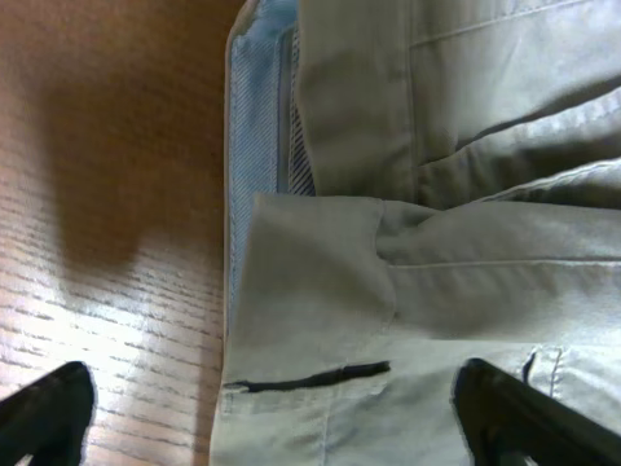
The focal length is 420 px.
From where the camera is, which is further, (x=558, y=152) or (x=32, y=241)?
(x=558, y=152)

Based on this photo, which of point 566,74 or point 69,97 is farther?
point 566,74

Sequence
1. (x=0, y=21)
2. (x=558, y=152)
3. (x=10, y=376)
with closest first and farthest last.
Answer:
(x=0, y=21) → (x=10, y=376) → (x=558, y=152)

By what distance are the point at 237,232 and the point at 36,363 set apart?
0.08 meters

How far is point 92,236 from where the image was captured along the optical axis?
0.408 ft

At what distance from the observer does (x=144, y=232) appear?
129 millimetres

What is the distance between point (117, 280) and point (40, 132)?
0.05m

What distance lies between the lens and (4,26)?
10.5cm

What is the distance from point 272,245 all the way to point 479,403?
6.1cm

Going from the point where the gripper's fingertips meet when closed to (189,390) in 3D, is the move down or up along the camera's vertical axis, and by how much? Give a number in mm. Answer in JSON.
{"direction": "down", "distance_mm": 23}

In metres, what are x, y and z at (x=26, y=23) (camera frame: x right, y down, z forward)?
(-0.076, -0.056, 0.106)

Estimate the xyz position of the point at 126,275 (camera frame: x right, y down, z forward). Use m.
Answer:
(-0.059, 0.014, 0.130)

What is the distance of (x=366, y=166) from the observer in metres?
0.13

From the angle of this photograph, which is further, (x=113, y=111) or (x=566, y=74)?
(x=566, y=74)

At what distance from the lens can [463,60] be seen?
0.446ft

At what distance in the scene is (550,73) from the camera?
14.5cm

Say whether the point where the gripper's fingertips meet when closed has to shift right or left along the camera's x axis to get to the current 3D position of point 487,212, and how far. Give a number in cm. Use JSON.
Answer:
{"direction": "right", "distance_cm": 6.1}

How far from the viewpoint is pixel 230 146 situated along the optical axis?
13.0 centimetres

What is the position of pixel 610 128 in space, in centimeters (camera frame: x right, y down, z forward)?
(10.1, -3.5, 15.0)

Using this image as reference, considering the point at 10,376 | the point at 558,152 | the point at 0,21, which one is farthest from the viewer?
the point at 558,152

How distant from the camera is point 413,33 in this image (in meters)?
0.13

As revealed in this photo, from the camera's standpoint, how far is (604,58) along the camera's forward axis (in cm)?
14.8

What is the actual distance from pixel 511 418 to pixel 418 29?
0.11m

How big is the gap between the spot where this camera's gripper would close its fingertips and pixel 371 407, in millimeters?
63

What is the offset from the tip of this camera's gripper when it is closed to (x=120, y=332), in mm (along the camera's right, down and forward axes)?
(-54, -1, 39)

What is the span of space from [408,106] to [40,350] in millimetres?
139

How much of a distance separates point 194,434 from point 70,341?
5.7cm
